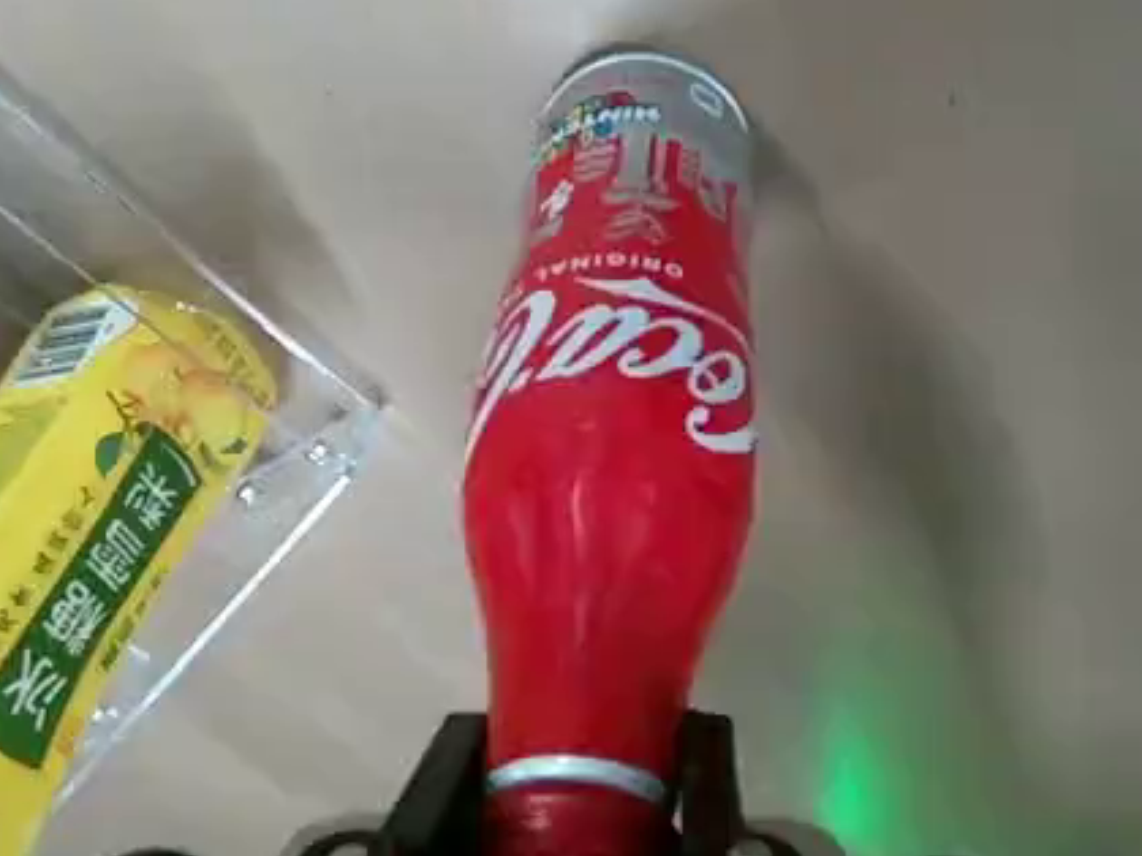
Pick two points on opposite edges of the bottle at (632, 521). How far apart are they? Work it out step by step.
Actual size ≈ 4.4 cm
Opposite edges: (464, 511), (748, 528)
Size in pixels = √((748 - 464)² + (528 - 511)²) = 285 px
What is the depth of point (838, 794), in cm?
48.3
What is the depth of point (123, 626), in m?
0.269
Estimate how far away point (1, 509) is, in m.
0.254
